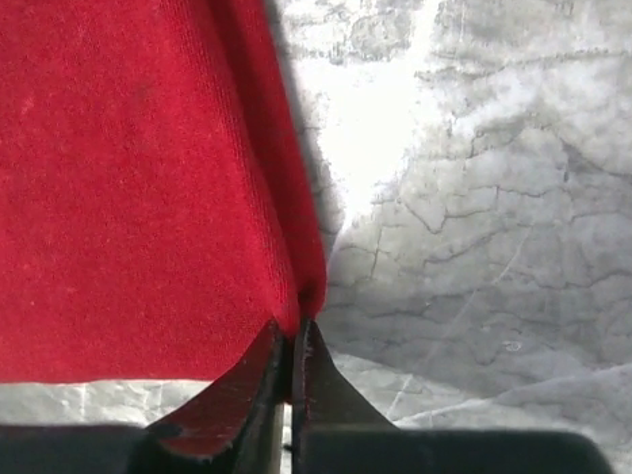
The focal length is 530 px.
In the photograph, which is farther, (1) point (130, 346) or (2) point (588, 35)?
(1) point (130, 346)

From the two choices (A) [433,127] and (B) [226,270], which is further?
(B) [226,270]

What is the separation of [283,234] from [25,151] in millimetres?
79

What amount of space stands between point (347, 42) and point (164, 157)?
2.07 inches

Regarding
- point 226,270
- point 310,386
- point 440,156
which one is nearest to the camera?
point 310,386

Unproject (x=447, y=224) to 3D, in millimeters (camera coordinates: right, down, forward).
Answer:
(29, -3, 120)

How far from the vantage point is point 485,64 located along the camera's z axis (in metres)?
0.10

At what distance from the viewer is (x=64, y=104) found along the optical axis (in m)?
0.14

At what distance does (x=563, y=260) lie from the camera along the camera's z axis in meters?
0.11

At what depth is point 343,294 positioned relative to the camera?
141 millimetres

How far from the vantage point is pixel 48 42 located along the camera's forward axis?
0.426 ft

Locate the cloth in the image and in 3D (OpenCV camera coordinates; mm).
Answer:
(71,161), at (-67, -20, 144)

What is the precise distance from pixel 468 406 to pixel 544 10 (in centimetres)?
9.6

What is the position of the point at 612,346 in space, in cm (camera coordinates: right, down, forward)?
(6.6, 2.4, 11.6)

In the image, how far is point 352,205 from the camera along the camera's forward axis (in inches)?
5.03

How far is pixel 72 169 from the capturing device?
0.477ft

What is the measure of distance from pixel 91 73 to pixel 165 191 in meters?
0.03

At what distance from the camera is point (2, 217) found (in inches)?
6.45
